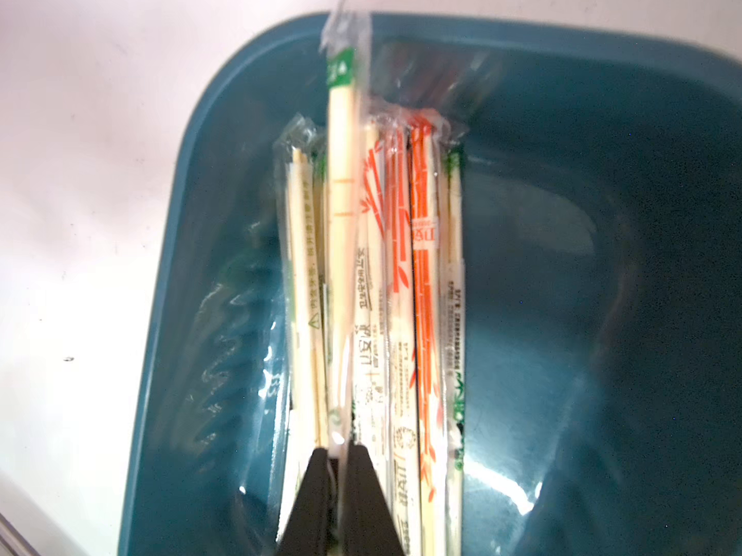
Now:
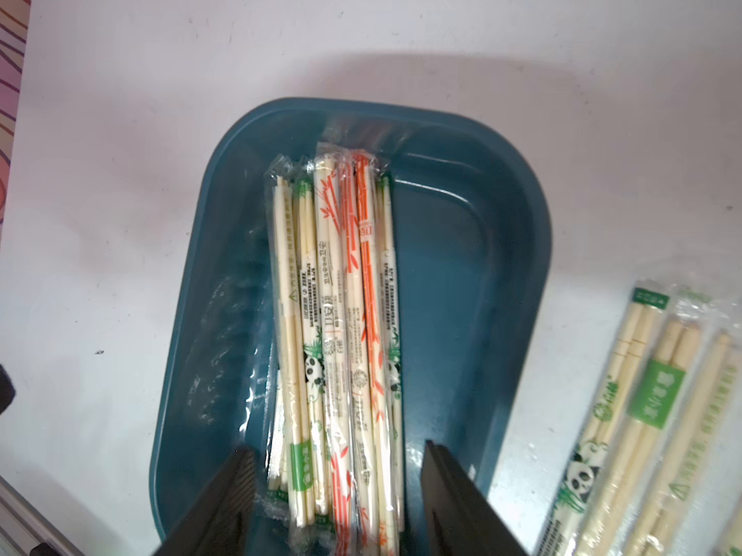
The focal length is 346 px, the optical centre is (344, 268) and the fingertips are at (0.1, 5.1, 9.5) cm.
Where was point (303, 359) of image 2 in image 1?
[326, 407]
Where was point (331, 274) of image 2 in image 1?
[369, 294]
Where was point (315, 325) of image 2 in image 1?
[345, 362]
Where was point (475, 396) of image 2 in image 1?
[583, 487]
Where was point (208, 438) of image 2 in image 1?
[199, 493]
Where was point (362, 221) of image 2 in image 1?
[418, 218]
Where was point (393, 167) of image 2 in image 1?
[469, 137]
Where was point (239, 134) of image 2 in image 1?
[236, 78]
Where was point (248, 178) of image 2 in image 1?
[249, 149]
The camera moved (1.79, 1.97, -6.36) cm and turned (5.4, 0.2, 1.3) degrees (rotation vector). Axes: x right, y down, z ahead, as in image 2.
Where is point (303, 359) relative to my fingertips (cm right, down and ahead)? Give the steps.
In image 1: (326, 407)
Lens distortion: small
With the camera's turn undone = (326, 407) rotated by (-5.4, -0.2, -1.3) degrees = (328, 447)
Parallax in y = 447 - 359 = 88 px
Pixels from centre = 447 - 268 = 179 px
Depth = (focal length * move down - pixels from centre * move ahead) / parallax = (346 * 1.97 - 179 * (-6.36)) / 88 = (681.62 - (-1138.44)) / 88 = 1820.06 / 88 = 20.7 cm
Right of the camera ≈ -2.4 cm
Down from the camera ≈ 5.1 cm
Offset = (right, down, depth) - fingertips = (-2.4, 5.1, 20.7) - (0.1, 5.1, 9.5) = (-2.5, 0.0, 11.2) cm
Would closing now pinch that exact spot? no
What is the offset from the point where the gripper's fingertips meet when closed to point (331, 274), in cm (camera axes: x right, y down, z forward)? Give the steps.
In image 1: (369, 294)
Lens distortion: small
With the camera's turn undone = (369, 294) rotated by (-5.4, -0.2, -1.3) degrees = (369, 327)
Parallax in y = 327 - 274 = 53 px
Pixels from centre = 327 - 268 = 59 px
Depth = (focal length * move down - pixels from centre * move ahead) / parallax = (346 * 1.97 - 59 * (-6.36)) / 53 = (681.62 - (-375.24)) / 53 = 1056.86 / 53 = 19.9 cm
Right of the camera = (x - centre x) * depth / focal length = (331 - 344) * 19.9 / 346 = -0.7 cm
Down from the camera = (y - centre y) * depth / focal length = (274 - 268) * 19.9 / 346 = 0.3 cm
Offset = (right, down, depth) - fingertips = (-0.7, 0.3, 19.9) - (0.1, 5.1, 9.5) = (-0.8, -4.8, 10.4) cm
Would closing now pinch that exact spot? no
